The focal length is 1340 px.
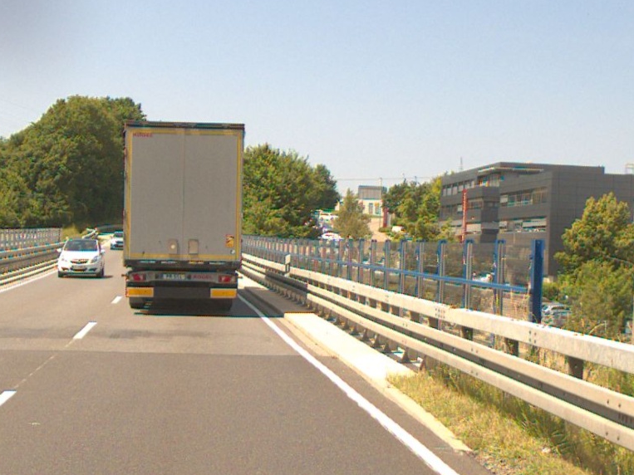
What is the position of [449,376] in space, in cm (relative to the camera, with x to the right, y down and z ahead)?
(141, 142, 1447)

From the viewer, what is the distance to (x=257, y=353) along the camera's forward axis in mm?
19690

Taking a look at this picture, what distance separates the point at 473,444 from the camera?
10.9m

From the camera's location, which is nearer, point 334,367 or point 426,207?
point 334,367

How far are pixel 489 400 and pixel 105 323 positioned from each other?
1427 cm

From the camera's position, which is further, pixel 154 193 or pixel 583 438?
pixel 154 193

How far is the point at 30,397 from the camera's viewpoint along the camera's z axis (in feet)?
44.1

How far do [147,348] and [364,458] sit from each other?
10.4m

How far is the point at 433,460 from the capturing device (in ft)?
32.7

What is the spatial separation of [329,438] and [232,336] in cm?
1235

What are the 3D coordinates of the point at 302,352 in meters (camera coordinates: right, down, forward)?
(-0.22, 1.64, 20.10)

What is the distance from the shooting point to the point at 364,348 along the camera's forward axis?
19.8 metres

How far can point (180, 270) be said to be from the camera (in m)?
31.5

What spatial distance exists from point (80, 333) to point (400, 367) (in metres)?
8.00

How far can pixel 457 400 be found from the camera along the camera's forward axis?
13.0 metres

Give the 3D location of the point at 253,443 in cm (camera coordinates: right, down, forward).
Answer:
(-50, 156, 1058)

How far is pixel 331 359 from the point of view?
1898 centimetres

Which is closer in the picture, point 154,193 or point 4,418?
point 4,418

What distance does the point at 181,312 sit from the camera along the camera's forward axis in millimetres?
30359

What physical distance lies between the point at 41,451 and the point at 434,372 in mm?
6346

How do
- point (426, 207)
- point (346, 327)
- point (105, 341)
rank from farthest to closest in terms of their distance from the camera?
point (426, 207), point (346, 327), point (105, 341)

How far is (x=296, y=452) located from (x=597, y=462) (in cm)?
224

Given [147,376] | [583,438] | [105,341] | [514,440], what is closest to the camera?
[583,438]
